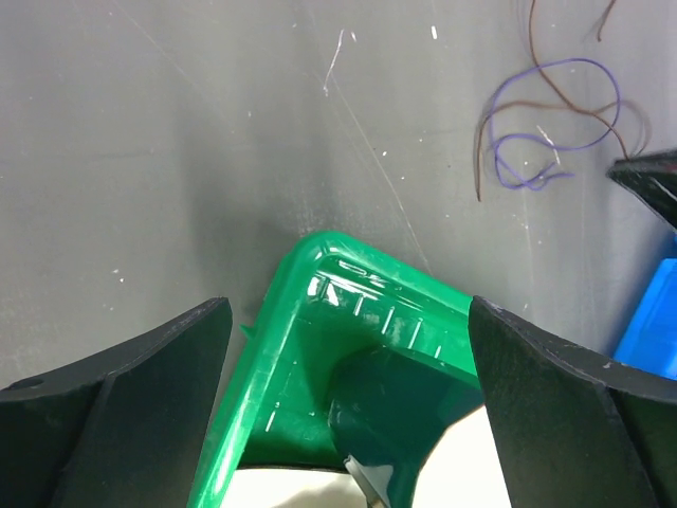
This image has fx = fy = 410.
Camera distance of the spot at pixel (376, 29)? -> Roughly 256 mm
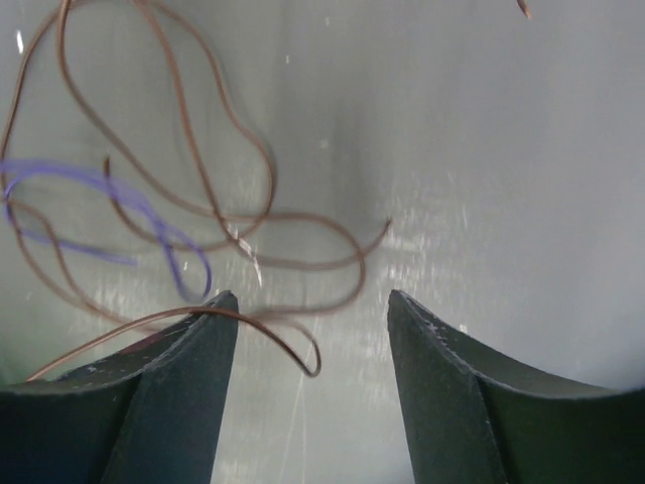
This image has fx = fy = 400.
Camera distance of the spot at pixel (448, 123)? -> Roughly 181 mm
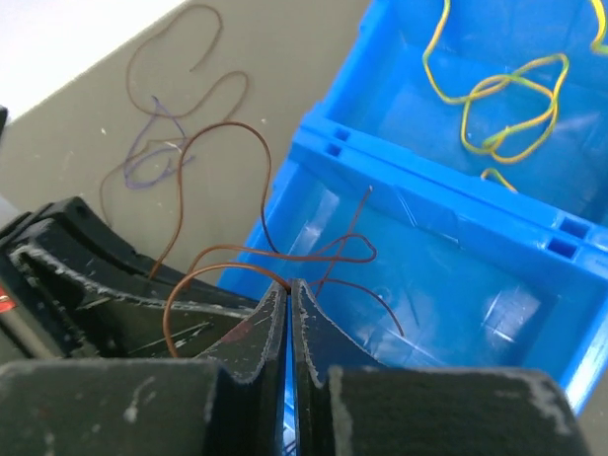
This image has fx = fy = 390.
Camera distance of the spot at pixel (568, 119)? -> Roughly 293 mm
